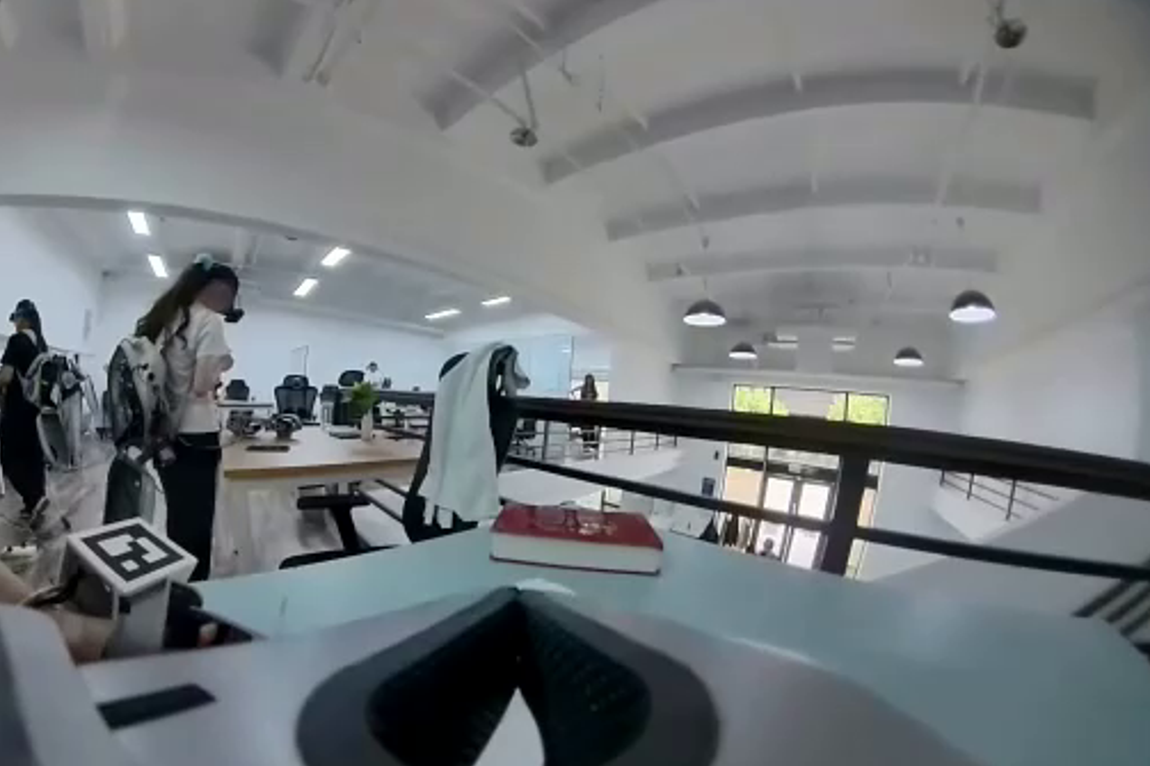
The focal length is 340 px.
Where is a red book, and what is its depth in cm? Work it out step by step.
Pixel: (577, 540)
Endpoints: (492, 531), (660, 545)
Span in pixels = √((660 - 492)² + (545 - 531)²) = 169 px
Real span ≈ 26.8 cm
Depth = focal length · real span / span in pixels = 340 · 26.8 / 169 = 53.9 cm
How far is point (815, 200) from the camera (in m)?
2.944
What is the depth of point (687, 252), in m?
4.914
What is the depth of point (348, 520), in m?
1.142
